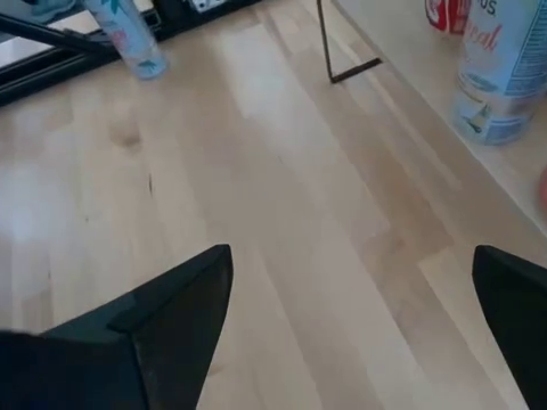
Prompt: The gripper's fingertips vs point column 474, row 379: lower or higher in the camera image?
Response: higher

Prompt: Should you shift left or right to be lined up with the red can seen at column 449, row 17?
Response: right

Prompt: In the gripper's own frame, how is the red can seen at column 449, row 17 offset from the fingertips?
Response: right 91 mm, then up 93 mm, then forward 227 mm

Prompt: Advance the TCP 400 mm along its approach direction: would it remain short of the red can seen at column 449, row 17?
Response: no

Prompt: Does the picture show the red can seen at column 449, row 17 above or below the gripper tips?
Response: above

